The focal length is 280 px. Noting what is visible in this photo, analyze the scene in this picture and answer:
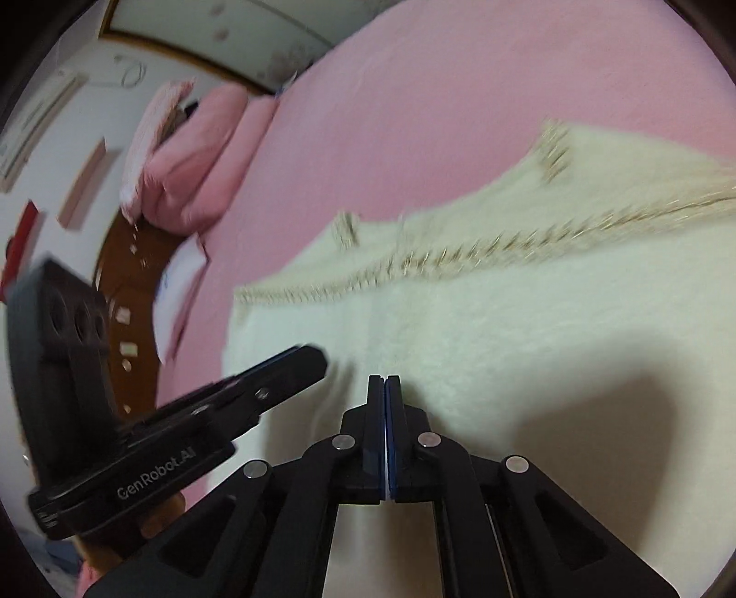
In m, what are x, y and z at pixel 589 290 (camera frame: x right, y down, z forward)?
(0.090, -0.007, 0.092)

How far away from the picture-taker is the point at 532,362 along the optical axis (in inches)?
4.06

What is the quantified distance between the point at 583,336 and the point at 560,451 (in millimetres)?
48

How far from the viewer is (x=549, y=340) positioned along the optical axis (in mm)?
101

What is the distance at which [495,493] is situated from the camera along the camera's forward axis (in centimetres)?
6.0

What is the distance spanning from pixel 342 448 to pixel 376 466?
1.1 centimetres

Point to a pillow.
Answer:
(193,152)

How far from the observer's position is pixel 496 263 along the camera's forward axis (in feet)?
0.405

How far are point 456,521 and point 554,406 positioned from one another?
0.241 feet

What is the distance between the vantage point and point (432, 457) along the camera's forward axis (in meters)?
0.068

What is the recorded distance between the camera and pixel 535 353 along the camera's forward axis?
4.06 inches

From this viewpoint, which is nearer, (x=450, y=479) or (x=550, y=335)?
(x=450, y=479)

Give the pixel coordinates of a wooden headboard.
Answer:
(134,257)

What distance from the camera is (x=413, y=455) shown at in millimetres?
73

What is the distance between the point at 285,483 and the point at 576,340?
0.115 metres

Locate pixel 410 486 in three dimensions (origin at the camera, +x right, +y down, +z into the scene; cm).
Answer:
(1.0, 4.6, 6.3)

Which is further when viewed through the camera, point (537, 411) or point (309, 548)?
point (537, 411)

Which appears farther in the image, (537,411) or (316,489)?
(537,411)

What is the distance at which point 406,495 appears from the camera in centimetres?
6.3
